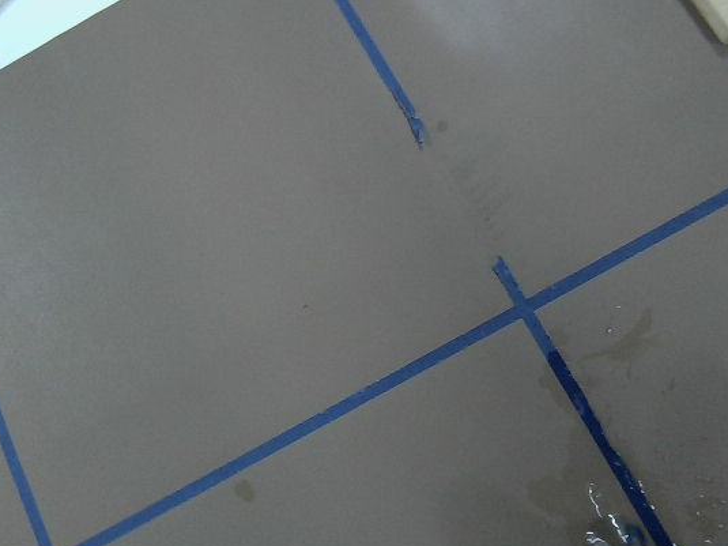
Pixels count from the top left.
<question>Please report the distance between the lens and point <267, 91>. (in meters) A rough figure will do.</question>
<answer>0.52 m</answer>
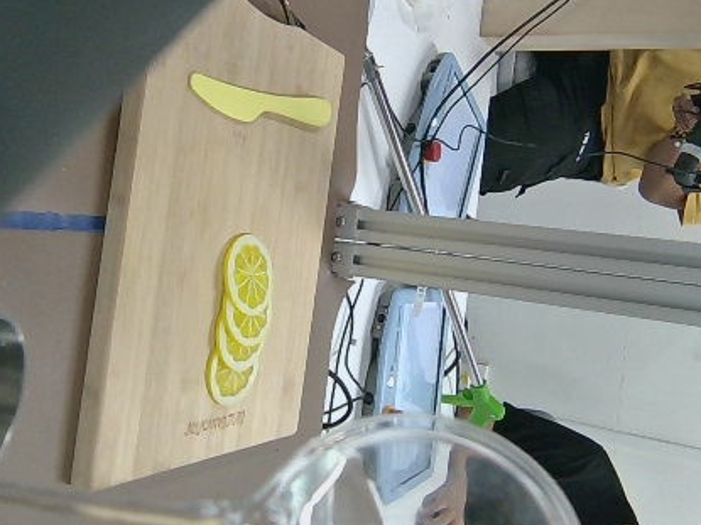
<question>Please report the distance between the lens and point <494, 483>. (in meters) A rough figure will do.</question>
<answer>0.21 m</answer>
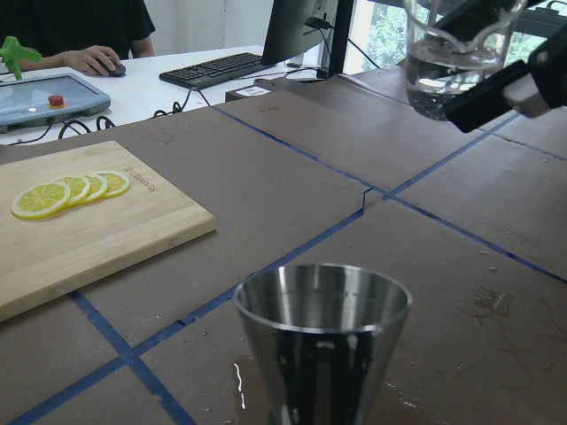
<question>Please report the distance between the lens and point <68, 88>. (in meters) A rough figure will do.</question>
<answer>0.99 m</answer>
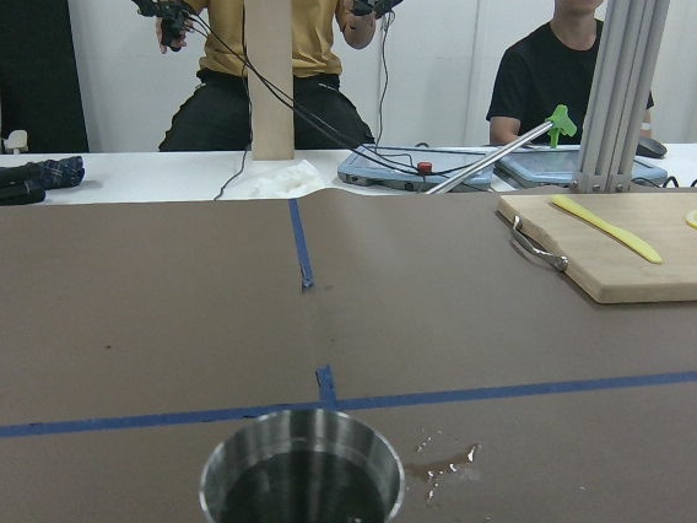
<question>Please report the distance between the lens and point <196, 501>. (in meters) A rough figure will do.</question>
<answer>0.27 m</answer>
